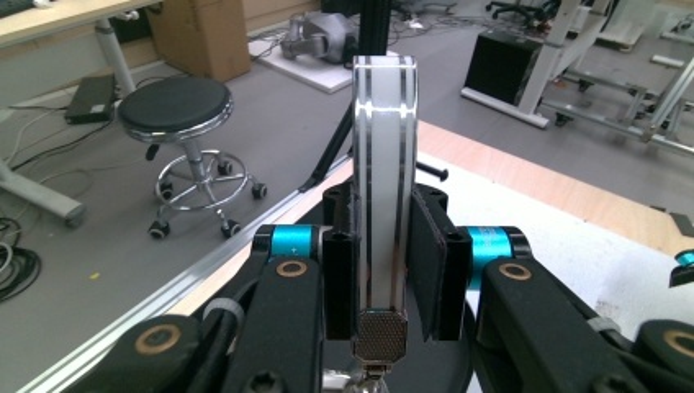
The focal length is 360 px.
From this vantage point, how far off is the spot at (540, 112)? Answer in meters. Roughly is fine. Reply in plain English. Seen from the camera, the spot at (540, 112) lies at a depth of 1.99m.
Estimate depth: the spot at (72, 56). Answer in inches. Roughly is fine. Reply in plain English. The distance between the lens and the spot at (72, 56) is 54in.
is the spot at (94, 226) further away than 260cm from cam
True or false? False.
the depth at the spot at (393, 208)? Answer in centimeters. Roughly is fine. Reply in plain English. The camera sees the spot at (393, 208) at a depth of 9cm.
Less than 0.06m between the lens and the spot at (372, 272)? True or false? False.
